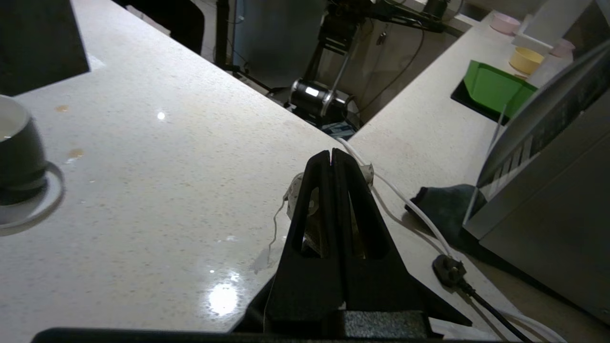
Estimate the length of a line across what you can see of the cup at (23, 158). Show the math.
Real size: about 10.7 cm
Opposite edges: (23, 106), (23, 200)
Size in the image = 200 - 106 = 94 px
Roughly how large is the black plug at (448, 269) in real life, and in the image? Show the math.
Real size: about 3.4 cm
Opposite edges: (442, 284), (453, 259)
Size in the image = sqrt((453 - 442)^2 + (284 - 259)^2) = 27 px
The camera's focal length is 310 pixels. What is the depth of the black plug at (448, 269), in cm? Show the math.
Distance from the camera = focal length * real size / size in the image = 310 * 3.4 / 27 = 39.0 cm
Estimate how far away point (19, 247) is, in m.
0.32
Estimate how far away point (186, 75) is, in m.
0.60
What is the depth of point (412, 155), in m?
0.58
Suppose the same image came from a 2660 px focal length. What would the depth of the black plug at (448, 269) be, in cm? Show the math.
Distance from the camera = focal length * real size / size in the image = 2660 * 3.4 / 27 = 335.0 cm
